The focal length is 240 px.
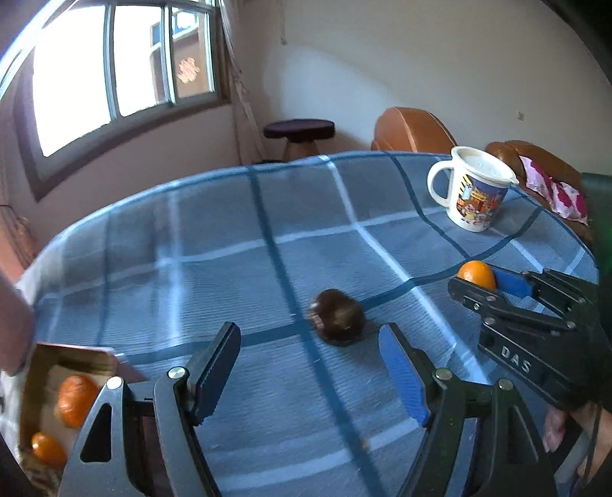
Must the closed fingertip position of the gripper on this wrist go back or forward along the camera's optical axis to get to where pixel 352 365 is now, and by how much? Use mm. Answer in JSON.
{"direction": "forward", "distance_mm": 23}

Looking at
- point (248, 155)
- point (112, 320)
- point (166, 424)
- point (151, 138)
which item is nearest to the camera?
point (166, 424)

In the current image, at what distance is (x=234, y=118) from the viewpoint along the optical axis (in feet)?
6.114

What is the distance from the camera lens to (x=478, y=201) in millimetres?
234

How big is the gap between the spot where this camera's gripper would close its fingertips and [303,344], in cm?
4.6

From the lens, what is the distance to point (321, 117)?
79.69 inches

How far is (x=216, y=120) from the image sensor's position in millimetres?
1623

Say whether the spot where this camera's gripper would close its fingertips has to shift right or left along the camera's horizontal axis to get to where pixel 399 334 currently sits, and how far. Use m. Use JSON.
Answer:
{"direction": "right", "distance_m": 0.042}

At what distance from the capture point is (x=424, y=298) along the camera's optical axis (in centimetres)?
18.3

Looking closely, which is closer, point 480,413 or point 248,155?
point 480,413

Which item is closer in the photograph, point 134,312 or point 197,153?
point 134,312

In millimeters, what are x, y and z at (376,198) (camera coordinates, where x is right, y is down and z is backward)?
(90, -85, -290)

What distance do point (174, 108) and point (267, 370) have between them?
5.950ft

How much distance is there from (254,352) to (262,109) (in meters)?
2.550

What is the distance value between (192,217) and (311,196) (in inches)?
5.67

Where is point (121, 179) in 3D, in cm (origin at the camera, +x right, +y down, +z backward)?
(-99.1, -44.8, -89.7)

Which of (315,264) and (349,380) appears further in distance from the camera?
(315,264)

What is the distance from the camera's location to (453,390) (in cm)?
6.1

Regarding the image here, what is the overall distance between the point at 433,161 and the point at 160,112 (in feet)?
5.377

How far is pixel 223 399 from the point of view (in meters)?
0.132

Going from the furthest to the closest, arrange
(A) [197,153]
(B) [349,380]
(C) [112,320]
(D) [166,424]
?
1. (A) [197,153]
2. (C) [112,320]
3. (B) [349,380]
4. (D) [166,424]

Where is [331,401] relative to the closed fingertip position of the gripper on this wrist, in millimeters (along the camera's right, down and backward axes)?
(16, 56, -4)

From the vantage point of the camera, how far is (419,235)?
0.261 meters

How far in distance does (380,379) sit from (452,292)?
8.7 cm

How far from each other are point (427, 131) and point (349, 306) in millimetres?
1217

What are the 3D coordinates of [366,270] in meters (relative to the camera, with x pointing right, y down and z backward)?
(0.055, 0.007, -0.218)

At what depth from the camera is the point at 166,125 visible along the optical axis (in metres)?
1.119
